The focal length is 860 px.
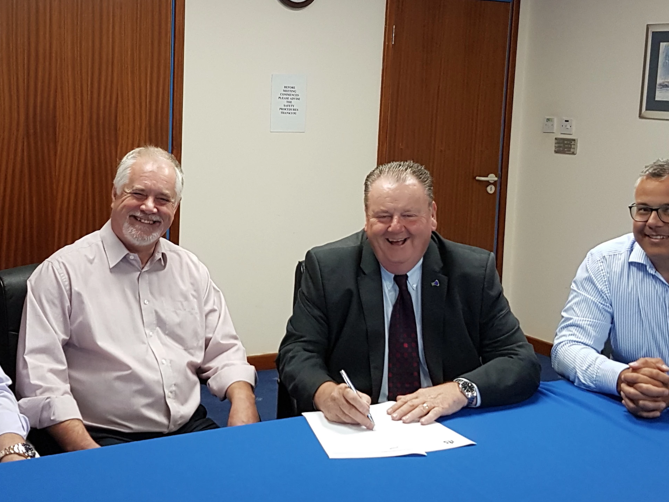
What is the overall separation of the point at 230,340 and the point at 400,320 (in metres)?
0.57

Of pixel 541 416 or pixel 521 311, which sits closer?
pixel 541 416

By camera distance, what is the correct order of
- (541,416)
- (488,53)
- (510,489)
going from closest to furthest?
(510,489) → (541,416) → (488,53)

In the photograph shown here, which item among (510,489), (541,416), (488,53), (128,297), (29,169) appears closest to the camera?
(510,489)

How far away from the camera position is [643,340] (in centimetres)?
246

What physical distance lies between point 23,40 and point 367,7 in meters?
1.90

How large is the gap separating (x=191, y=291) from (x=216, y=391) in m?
0.30

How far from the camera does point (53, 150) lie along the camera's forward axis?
3.98m

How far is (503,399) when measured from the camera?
6.98 ft

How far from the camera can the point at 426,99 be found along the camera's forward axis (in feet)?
16.6

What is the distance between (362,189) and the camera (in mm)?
4677

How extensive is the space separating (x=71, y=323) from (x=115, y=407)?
267 mm

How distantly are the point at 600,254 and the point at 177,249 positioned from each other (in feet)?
4.17

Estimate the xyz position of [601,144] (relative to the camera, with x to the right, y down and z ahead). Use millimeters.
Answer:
(1520, -609, 4952)

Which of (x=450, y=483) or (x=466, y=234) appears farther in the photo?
(x=466, y=234)

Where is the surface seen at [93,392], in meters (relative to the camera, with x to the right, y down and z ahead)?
(-0.67, 0.40, 2.39)

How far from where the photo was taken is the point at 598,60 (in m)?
4.94

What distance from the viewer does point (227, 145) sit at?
444 cm

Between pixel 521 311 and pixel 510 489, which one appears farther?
pixel 521 311

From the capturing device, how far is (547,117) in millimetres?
5272

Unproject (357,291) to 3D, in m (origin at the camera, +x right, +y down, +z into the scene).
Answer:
(0.06, 0.11, 2.35)

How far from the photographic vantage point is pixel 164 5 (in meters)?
4.15

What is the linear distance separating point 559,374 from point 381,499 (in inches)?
40.2
